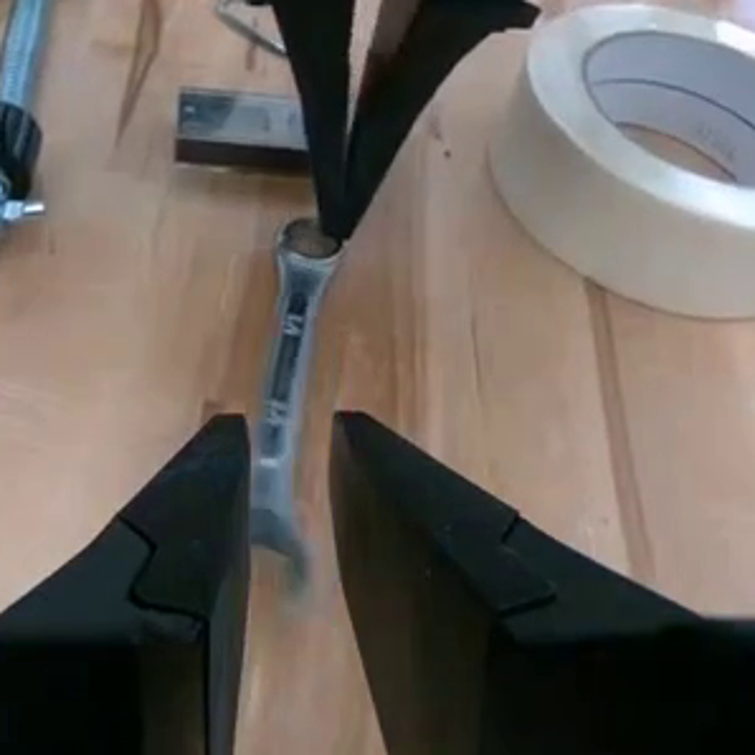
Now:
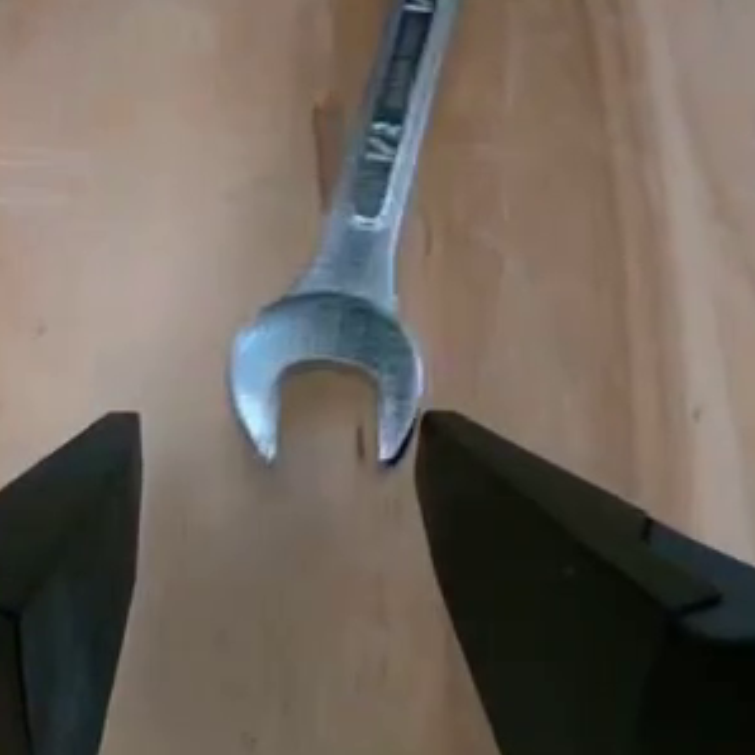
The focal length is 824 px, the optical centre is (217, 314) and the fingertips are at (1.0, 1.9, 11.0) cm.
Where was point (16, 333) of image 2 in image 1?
out of view
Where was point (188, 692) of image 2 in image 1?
out of view
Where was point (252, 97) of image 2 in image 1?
[168, 383]
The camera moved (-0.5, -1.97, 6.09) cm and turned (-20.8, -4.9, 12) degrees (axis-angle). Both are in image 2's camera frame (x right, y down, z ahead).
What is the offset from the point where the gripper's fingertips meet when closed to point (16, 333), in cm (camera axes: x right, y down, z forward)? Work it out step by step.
Same point in image 1: out of view, so can't triangulate
Depth by eye ≈ 13.2 cm
Right of the camera = (x - centre x) · depth / focal length = (16 - 217) · 13.2 / 824 = -3.2 cm
Down from the camera = (y - centre y) · depth / focal length = (333 - 314) · 13.2 / 824 = 0.3 cm
From the fingertips = (right, down, depth) - fingertips = (-3.2, 0.3, 13.2) - (1.0, 1.9, 11.0) = (-4.2, -1.6, 2.2) cm
Between the fingers? no
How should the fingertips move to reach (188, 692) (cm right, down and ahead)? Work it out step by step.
Same point in image 1: out of view, so can't triangulate
Depth by eye ≈ 11.3 cm
Right of the camera = (x - centre x) · depth / focal length = (188 - 217) · 11.3 / 824 = -0.4 cm
Down from the camera = (y - centre y) · depth / focal length = (692 - 314) · 11.3 / 824 = 5.2 cm
From the fingertips = (right, down, depth) - fingertips = (-0.4, 5.2, 11.3) - (1.0, 1.9, 11.0) = (-1.4, 3.3, 0.3) cm
Between the fingers? no
